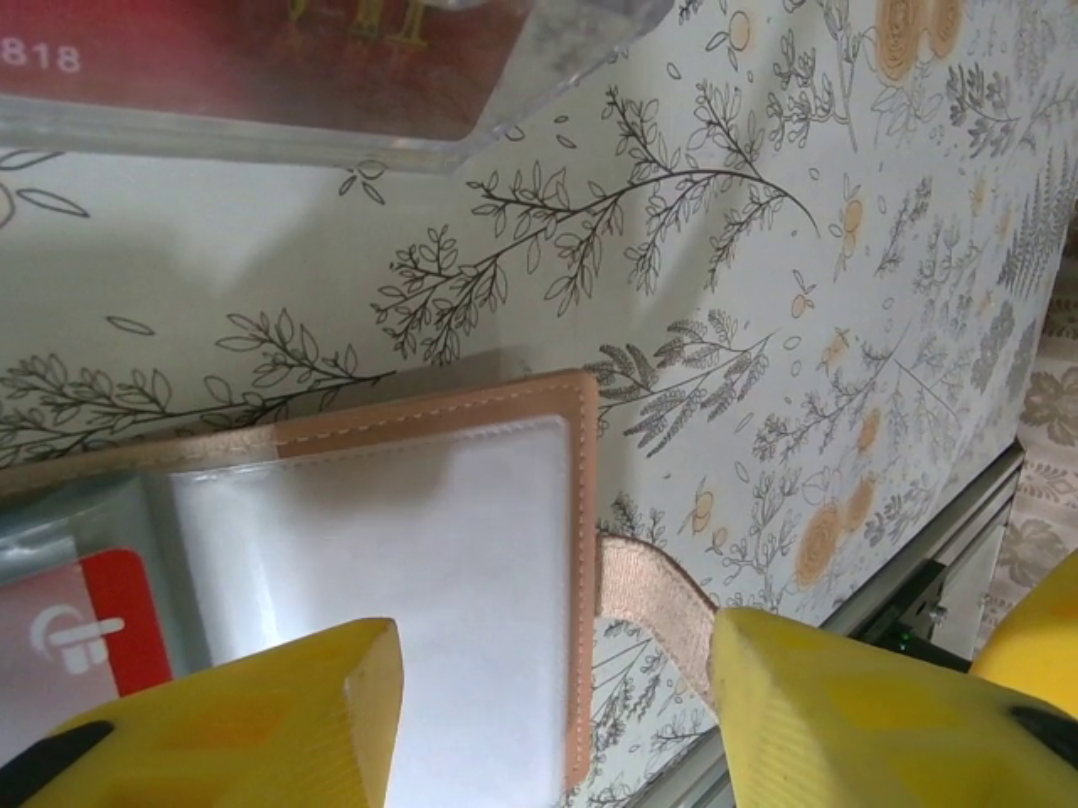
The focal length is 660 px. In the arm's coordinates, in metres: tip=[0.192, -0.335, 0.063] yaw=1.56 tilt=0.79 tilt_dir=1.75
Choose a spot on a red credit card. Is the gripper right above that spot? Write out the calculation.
Red credit card: at (406, 68)
Going straight down, the gripper lands at: (435, 566)
Gap right in the picture: about -0.001 m
Gap up in the picture: about 0.078 m
Picture right, in the arm's axes = (cos(yaw), sin(yaw)) = (cos(1.56), sin(1.56)) = (0.011, 1.000)
Picture up, in the arm's axes = (-sin(yaw), cos(yaw)) = (-1.000, 0.011)
Move = gap right * picture right + gap up * picture up = -0.001 * (0.011, 1.000) + 0.078 * (-1.000, 0.011) = (-0.078, 0.000) m
Target = tip + move = (0.192, -0.335) + (-0.078, 0.000) = (0.114, -0.335) m
Length of the move = sqrt((-0.078)^2 + 0.000^2) = 0.078 m
Lined up (within 0.02 m)? 0.078 >= 0.02, so no
